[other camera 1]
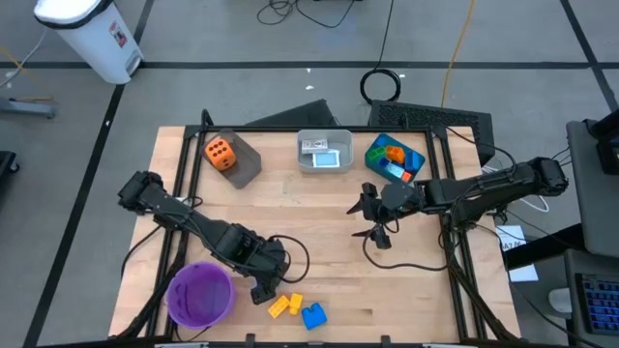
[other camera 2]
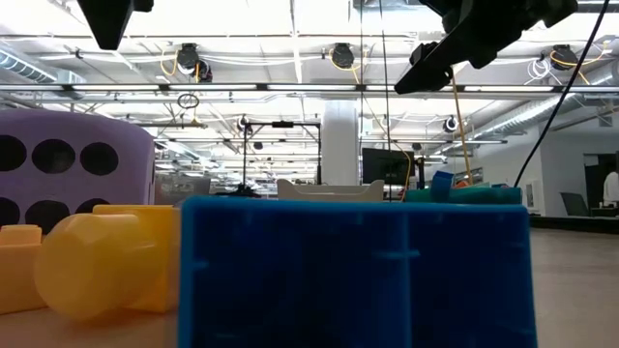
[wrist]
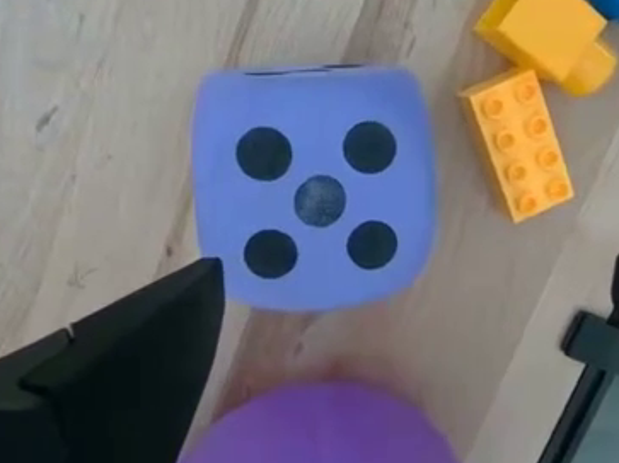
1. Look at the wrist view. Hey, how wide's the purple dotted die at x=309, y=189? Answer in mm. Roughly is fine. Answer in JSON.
{"value_mm": 76}
